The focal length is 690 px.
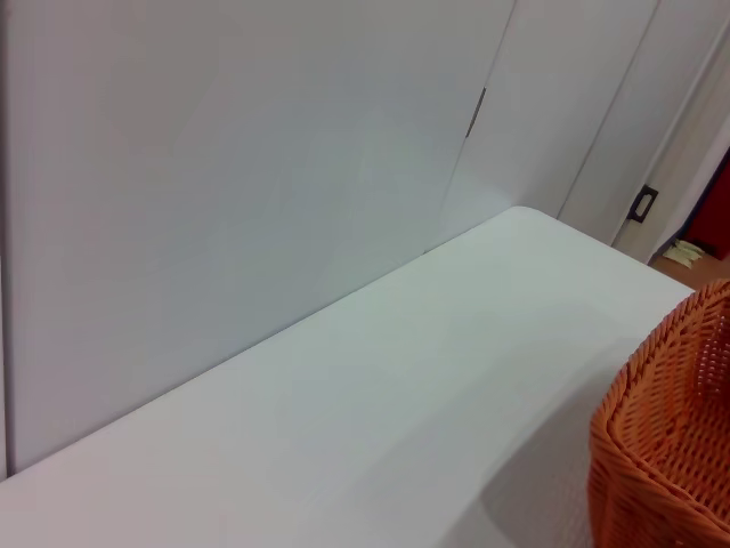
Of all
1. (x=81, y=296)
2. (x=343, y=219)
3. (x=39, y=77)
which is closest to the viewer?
(x=39, y=77)

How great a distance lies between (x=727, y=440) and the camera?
0.510 meters

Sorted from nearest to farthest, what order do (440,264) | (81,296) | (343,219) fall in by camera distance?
(81,296), (343,219), (440,264)

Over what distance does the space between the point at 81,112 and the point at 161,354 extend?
16.9 centimetres

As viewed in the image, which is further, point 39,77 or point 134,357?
point 134,357

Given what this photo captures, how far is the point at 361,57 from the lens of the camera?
1.309 feet

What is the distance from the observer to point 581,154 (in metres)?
0.909

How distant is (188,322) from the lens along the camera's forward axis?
40.5cm

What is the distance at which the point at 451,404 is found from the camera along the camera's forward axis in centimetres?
48.6

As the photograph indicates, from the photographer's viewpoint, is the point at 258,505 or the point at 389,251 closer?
the point at 258,505

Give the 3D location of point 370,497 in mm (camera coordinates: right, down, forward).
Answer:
(7, 127, 401)

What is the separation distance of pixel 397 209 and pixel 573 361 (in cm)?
19.0

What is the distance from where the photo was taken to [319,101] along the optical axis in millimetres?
390

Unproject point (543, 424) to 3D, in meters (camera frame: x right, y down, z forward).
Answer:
(0.131, 0.104, 0.493)

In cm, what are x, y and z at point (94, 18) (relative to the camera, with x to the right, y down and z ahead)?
(-9.5, -9.4, 25.4)

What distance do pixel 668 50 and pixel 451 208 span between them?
0.535 metres

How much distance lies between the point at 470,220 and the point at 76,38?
504 millimetres

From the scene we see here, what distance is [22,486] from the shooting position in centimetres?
35.1

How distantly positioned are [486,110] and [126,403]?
1.213 feet

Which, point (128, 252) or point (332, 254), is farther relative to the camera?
point (332, 254)

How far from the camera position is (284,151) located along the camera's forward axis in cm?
38.9

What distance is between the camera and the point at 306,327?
0.518m

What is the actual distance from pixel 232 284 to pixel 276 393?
8.1 cm
